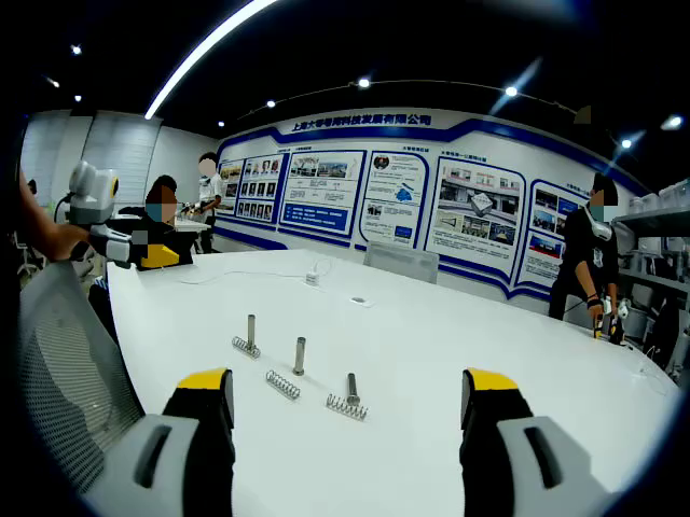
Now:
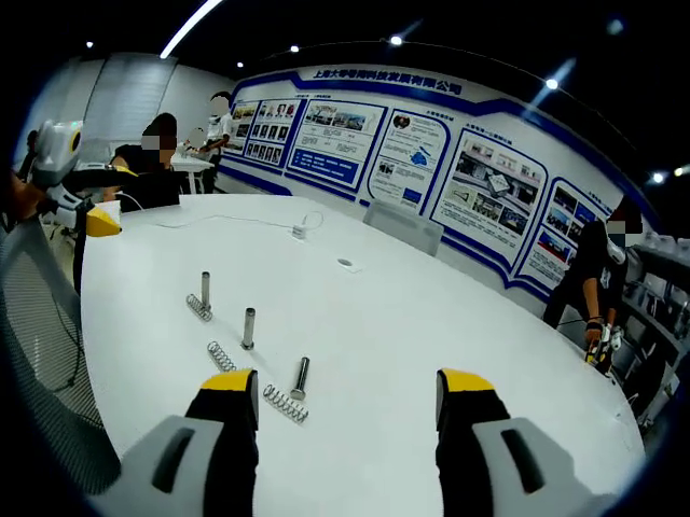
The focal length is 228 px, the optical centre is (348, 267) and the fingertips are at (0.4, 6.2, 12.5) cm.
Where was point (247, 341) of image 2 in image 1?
[298, 368]
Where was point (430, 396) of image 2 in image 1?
[457, 396]
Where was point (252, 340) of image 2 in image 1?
[303, 366]
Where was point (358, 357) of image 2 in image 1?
[393, 368]
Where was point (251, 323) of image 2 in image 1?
[302, 351]
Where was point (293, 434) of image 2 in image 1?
[358, 430]
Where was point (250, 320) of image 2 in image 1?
[301, 348]
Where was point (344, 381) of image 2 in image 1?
[387, 387]
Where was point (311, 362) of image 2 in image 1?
[356, 377]
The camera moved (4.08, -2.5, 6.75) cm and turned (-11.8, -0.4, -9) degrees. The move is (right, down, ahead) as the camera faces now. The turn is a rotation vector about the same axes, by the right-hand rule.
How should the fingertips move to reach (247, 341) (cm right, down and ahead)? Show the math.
Match in image 1: (298, 368)
Lens distortion: too large to triangulate
Depth by eye ~ 24.8 cm
Right of the camera ~ -12.4 cm
Down from the camera ~ 9.2 cm
From the fingertips = (right, down, depth) - fingertips = (-12.4, 9.2, 24.8) - (0.4, 6.2, 12.5) = (-12.8, 3.0, 12.3) cm
If I closed now, would that point be between the fingertips? no
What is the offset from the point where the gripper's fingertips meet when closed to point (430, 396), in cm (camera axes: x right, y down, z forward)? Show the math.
Match in image 1: (457, 396)
Lens distortion: too large to triangulate
Depth by eye ~ 26.9 cm
Right of the camera ~ 11.6 cm
Down from the camera ~ 18.4 cm
From the fingertips = (right, down, depth) - fingertips = (11.6, 18.4, 26.9) - (0.4, 6.2, 12.5) = (11.2, 12.2, 14.4) cm
If I closed now, would that point be between the fingertips? no
